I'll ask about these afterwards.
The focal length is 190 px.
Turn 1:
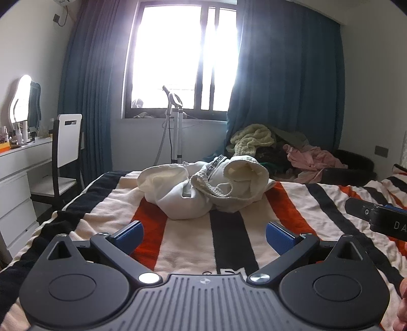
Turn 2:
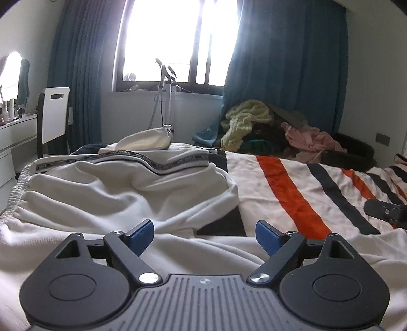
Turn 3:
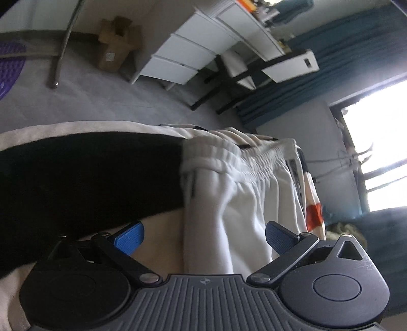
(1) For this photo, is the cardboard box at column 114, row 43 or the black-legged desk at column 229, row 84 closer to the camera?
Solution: Pretty sure it's the cardboard box.
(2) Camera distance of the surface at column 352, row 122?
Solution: Approximately 145.3 centimetres.
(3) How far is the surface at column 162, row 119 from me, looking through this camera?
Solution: I'd estimate 127.3 centimetres.
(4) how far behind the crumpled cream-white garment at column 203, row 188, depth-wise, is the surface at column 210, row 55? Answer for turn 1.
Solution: I'd say 120.8 centimetres.
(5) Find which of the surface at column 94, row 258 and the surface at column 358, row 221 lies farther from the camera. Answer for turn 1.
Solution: It's the surface at column 358, row 221.
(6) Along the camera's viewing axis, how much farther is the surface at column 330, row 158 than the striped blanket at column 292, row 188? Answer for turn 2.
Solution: I'd say 62.0 centimetres.
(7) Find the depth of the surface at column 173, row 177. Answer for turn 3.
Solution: 22.0 centimetres or so.
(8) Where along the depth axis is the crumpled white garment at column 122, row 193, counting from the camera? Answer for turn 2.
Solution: It's 32.4 centimetres away.
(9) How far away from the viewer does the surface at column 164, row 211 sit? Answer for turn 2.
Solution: About 33.5 centimetres from the camera.
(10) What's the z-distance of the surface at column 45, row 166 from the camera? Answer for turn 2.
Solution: Roughly 32.3 centimetres.
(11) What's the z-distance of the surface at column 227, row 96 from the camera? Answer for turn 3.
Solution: Its depth is about 204.4 centimetres.
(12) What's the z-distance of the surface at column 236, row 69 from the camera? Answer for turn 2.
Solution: About 146.8 centimetres from the camera.
